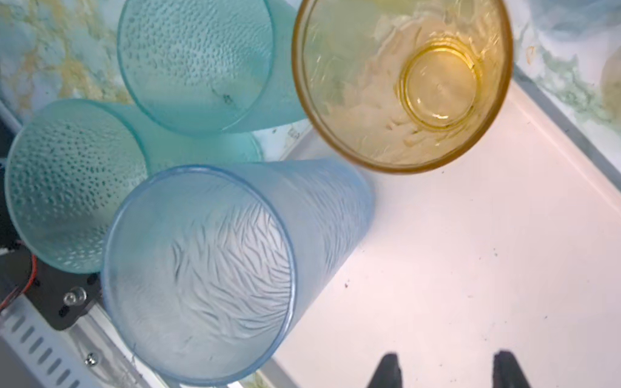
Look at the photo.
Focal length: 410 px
Please report how much more distance separates the camera from the surface at 478,379 than from the surface at 484,22. (Unit: cm) -> 15.3 cm
Please report how much more distance separates the camera from the surface at 60,40 than from the surface at 412,168. (Unit: cm) -> 23.4 cm
Please report how much more distance separates the camera from the surface at 515,271 than from the surface at 472,137. (Unit: cm) -> 13.0 cm
does the surface at 378,227 exceed 20 cm in distance from the camera
(Y/N) -> Y
